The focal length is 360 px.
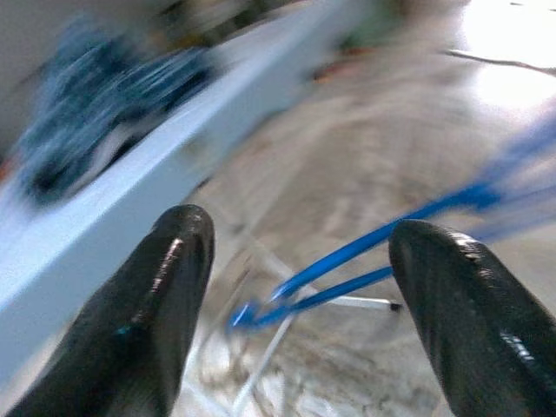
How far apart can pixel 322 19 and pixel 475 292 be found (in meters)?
0.482

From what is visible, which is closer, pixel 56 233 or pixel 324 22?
pixel 56 233

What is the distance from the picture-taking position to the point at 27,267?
0.253 m

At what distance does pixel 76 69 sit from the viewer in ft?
1.454

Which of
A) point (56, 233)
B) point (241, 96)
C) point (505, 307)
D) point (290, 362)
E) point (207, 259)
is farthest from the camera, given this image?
point (290, 362)

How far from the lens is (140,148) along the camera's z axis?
1.160 ft

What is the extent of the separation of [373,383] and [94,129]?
0.783m

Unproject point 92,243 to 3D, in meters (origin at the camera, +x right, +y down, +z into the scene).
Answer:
(-0.147, 0.026, 0.273)

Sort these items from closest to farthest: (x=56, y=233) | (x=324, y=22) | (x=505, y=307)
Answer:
(x=505, y=307)
(x=56, y=233)
(x=324, y=22)

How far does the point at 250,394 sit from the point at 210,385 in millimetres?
160

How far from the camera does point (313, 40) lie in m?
0.452

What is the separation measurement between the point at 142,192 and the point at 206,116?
9.5 centimetres

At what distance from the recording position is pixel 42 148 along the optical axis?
0.410 metres

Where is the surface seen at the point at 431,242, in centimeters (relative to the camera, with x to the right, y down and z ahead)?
(3.4, 0.7, 8.1)

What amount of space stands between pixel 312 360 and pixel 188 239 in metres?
0.955

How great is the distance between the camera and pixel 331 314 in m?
1.019

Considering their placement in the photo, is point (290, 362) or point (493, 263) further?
point (290, 362)

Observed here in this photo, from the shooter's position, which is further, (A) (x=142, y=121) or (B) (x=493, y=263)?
(A) (x=142, y=121)

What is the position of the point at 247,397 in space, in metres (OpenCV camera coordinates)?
(-0.095, 0.503, 0.952)

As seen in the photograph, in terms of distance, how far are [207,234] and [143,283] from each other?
0.099ft

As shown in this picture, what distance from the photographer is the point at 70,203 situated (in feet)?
1.066

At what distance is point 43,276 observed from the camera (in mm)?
253

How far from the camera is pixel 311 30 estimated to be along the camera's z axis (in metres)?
0.449
